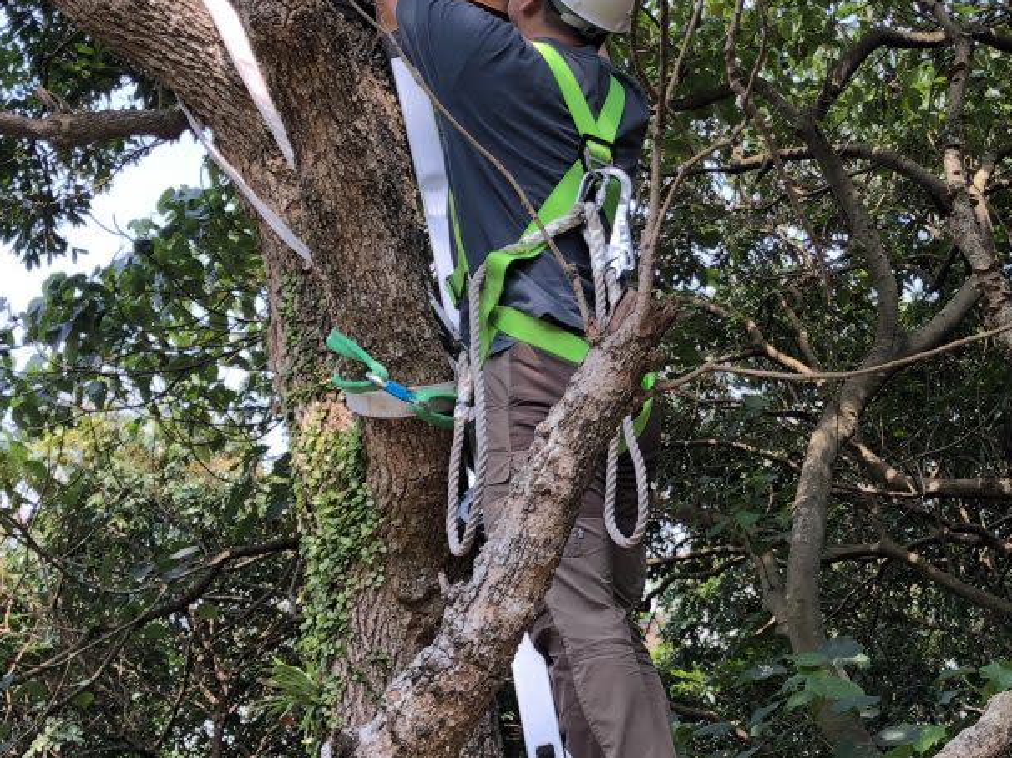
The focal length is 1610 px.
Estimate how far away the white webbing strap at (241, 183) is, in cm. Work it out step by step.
Endpoints: (186, 118), (311, 264)
Physical size ≈ 42.0 cm
Size in pixels = √((311 − 186)² + (264 − 118)²) = 192 px
Distance from the camera = focal length × physical size ÷ size in pixels = 1610 × 42.0 ÷ 192 = 352.2 cm
